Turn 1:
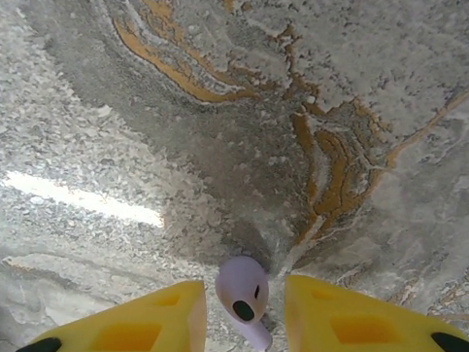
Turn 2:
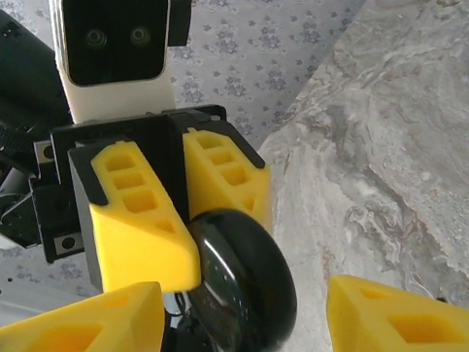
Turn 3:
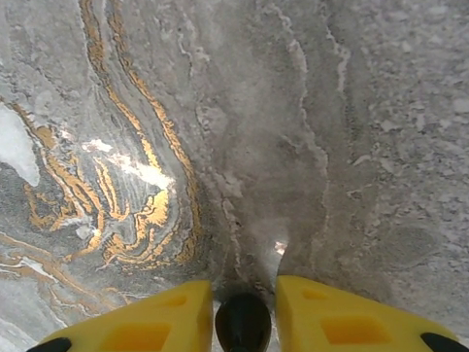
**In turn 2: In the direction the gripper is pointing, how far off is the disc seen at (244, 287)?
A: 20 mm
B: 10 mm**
B

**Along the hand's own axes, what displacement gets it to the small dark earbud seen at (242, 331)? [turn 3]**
Left 1 mm, down 2 mm, back 9 mm

